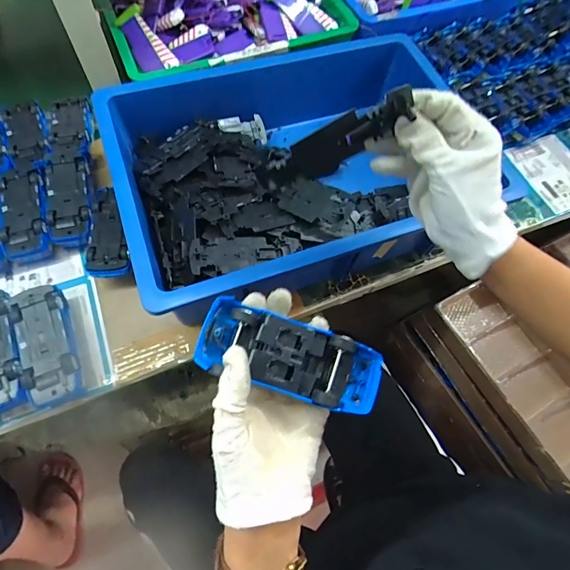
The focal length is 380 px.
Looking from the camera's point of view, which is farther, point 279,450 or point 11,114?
point 11,114

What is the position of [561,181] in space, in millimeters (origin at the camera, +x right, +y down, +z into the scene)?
(451, -169, 612)

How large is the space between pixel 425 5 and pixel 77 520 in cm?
138.0

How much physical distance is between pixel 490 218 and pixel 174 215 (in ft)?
1.106

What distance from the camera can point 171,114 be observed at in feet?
1.702

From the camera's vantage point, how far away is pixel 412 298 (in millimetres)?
1265

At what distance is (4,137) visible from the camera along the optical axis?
0.517 metres

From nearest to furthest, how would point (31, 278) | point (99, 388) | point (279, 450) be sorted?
point (279, 450) → point (99, 388) → point (31, 278)

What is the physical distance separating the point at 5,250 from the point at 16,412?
0.189 metres

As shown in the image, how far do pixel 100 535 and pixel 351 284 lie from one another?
0.990 meters

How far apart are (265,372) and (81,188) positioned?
383mm

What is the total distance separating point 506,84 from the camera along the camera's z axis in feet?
2.087

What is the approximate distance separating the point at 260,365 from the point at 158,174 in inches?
12.24

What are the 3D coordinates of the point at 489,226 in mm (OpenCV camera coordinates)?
(157, -45, 288)

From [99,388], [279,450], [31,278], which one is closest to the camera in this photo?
[279,450]

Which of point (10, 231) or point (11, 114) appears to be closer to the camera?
point (10, 231)

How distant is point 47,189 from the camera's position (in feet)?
1.571

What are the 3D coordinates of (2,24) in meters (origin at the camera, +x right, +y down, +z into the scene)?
(-0.846, -0.777, 1.121)

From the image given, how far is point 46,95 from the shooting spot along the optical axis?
1106 millimetres

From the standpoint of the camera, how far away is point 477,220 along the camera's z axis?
11.17 inches

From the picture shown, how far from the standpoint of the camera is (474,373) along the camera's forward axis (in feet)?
2.202

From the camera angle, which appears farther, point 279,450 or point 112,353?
point 112,353

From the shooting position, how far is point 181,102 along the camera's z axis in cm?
51.6
